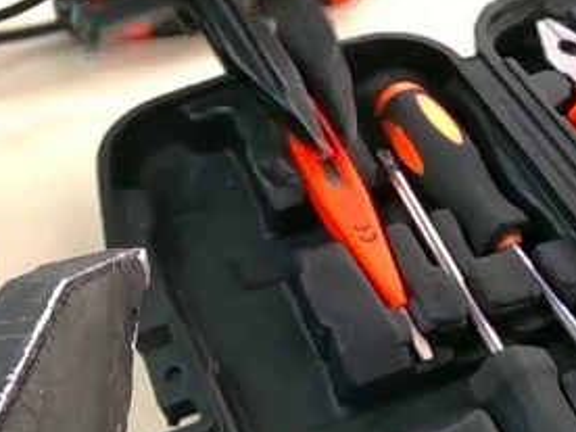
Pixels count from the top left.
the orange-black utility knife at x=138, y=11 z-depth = 388 mm
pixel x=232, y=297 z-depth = 275 mm
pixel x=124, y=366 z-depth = 96 mm
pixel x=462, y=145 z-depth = 281 mm
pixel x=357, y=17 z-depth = 389 mm
